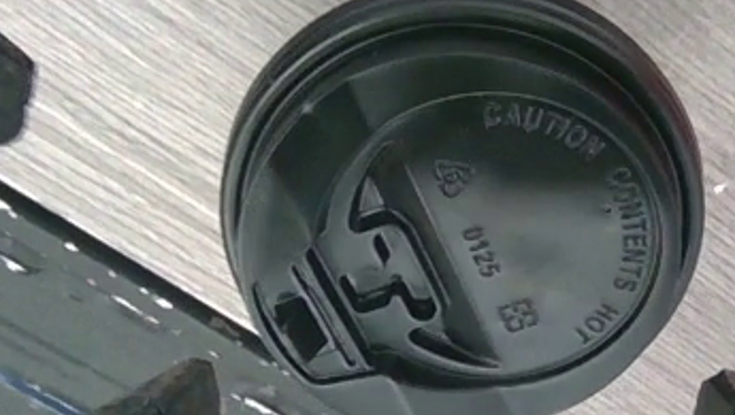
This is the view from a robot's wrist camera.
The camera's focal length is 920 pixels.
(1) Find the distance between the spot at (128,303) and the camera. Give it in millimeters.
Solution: Approximately 307 mm.
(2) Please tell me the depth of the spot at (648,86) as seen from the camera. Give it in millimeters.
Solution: Approximately 153 mm.
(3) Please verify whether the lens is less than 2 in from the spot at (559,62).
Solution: No.
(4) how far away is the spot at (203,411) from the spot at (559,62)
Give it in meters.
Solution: Approximately 0.079 m.
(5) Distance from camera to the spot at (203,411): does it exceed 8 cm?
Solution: Yes.
